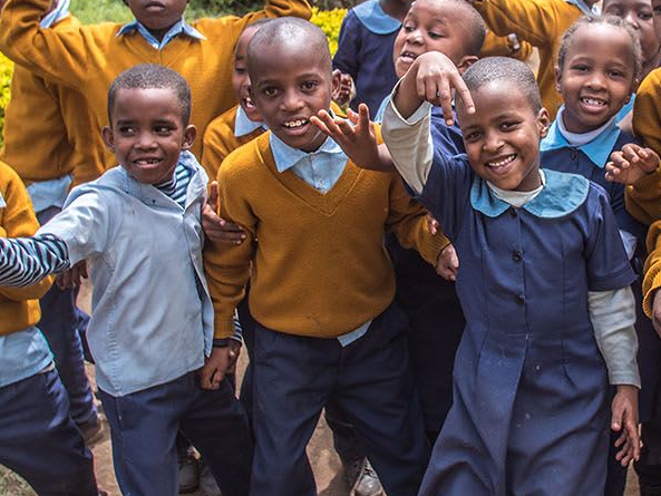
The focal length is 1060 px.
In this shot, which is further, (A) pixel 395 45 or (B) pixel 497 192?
(A) pixel 395 45

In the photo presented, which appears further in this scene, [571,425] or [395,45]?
[395,45]

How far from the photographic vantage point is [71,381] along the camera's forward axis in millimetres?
4078

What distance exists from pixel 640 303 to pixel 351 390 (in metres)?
0.89

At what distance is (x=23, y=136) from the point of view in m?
3.96

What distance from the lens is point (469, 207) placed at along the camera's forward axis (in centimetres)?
263

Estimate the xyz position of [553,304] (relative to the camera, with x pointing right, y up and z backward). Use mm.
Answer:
(550, -142, -2573)

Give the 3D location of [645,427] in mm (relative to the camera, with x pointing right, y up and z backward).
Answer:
(922, -529, -3026)

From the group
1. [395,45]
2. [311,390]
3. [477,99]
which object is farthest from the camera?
[395,45]

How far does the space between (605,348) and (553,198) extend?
41 centimetres

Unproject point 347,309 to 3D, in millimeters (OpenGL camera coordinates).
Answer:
(50, -172, -3008)

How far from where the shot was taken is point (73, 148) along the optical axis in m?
4.01

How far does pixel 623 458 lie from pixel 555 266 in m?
0.52

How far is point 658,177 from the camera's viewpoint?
2.80 metres

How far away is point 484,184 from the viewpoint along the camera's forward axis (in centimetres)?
263

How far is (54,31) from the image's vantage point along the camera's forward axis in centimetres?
371

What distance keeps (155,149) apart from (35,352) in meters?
0.68

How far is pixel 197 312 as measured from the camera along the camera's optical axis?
10.3 feet

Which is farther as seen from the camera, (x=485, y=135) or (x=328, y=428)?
(x=328, y=428)

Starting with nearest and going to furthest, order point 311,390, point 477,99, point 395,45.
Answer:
point 477,99 < point 311,390 < point 395,45

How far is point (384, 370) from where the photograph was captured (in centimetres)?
312

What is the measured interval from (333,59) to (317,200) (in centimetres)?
182

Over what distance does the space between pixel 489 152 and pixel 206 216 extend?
899 mm
